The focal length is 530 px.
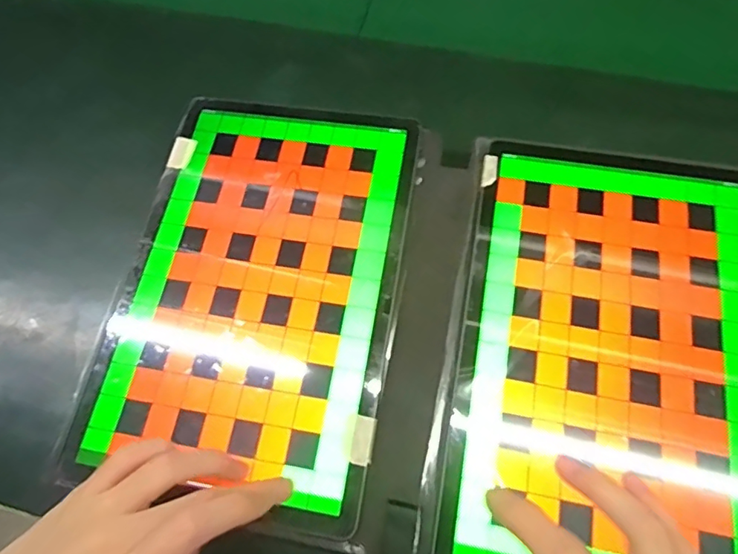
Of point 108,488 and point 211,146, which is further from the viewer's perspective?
point 211,146

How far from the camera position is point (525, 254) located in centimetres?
31.7

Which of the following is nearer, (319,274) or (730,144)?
(319,274)

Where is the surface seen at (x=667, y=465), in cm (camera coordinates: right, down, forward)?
(15.2, 9.5, 27.5)

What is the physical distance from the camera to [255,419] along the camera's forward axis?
0.30 m

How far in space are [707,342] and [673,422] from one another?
0.05 meters

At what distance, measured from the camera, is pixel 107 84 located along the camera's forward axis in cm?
42.9

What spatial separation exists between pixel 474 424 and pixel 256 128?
238mm

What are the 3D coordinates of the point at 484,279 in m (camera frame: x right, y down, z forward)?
(0.069, 0.001, 0.313)

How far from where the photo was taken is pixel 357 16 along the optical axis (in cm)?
44.2

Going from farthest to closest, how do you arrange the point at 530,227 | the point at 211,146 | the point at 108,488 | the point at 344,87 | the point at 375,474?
the point at 344,87 > the point at 211,146 > the point at 530,227 > the point at 375,474 > the point at 108,488

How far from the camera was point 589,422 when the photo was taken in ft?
0.93

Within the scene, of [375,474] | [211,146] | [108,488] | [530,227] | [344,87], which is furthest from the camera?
[344,87]

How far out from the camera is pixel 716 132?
0.37 meters

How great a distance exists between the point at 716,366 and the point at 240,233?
282 millimetres

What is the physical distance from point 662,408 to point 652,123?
0.703 ft

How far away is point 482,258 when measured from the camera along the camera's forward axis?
0.32m

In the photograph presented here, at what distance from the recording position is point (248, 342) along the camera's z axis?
31.1cm

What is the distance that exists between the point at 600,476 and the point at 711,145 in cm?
27.1

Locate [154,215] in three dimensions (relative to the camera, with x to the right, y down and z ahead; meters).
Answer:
(-0.141, -0.042, 0.344)

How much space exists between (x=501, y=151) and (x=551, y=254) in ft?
0.26

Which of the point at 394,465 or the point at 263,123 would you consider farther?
the point at 263,123

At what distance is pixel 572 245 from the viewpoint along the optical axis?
1.035 ft
